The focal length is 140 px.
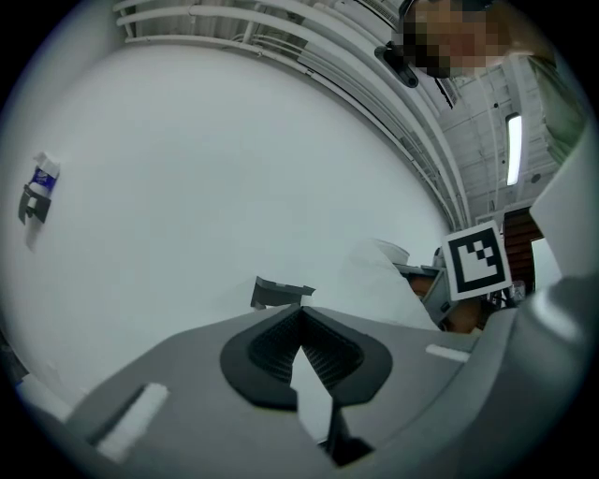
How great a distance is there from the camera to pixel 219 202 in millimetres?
395

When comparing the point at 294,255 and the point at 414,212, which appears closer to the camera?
the point at 294,255

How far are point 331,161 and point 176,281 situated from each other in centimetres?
80.8

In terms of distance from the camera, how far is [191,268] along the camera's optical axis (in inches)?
12.88

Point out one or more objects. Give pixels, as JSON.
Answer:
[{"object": "small dark holder", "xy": [279, 291]}]

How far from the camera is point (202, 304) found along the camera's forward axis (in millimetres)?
321

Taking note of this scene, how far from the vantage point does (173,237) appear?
0.318 meters

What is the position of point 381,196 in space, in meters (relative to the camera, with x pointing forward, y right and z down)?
(0.809, 0.519, -0.264)

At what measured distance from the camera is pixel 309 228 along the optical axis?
52.4 centimetres

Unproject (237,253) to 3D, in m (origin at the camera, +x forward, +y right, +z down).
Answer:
(0.393, -0.184, 0.044)

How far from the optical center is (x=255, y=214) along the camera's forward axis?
1.450 feet

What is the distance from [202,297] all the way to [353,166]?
919mm

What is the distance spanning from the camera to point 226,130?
0.446 metres

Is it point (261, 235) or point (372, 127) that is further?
point (372, 127)

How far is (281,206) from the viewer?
49.0cm

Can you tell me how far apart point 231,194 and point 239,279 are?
0.876ft

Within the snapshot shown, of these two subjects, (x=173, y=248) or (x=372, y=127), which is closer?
(x=173, y=248)

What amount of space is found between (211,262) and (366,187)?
834mm
